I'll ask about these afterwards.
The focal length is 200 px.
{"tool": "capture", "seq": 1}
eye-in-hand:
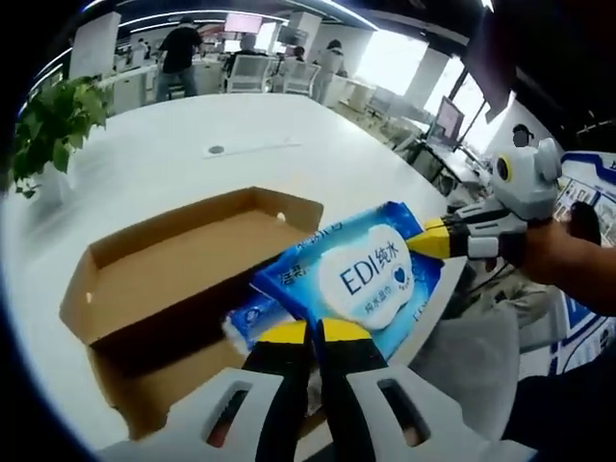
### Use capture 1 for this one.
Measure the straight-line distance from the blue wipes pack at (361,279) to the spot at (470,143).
4588 mm

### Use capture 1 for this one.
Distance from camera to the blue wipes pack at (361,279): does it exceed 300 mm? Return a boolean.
False

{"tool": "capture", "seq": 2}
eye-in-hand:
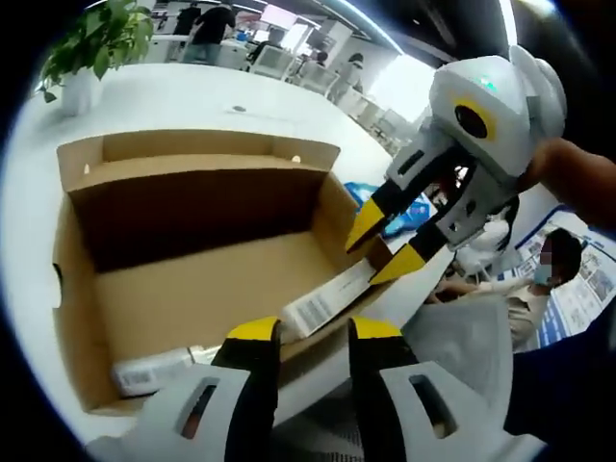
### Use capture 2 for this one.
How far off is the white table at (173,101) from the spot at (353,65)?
3521 mm

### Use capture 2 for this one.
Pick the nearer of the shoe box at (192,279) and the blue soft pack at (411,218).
The shoe box

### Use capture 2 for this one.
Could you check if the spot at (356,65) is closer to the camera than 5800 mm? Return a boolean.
True

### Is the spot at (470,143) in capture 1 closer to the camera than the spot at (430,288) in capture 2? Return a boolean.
False

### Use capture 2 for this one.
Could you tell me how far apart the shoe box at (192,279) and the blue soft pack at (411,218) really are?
450 mm

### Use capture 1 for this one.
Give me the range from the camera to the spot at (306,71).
2328 mm

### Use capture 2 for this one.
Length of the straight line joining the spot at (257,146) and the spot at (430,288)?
441 mm

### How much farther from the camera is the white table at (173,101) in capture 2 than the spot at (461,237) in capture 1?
184 mm

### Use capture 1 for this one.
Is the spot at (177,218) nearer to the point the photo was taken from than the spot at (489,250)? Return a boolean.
False

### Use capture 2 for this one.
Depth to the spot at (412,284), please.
343 mm

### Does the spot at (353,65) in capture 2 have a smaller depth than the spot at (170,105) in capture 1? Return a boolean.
False

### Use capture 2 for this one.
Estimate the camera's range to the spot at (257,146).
322 mm

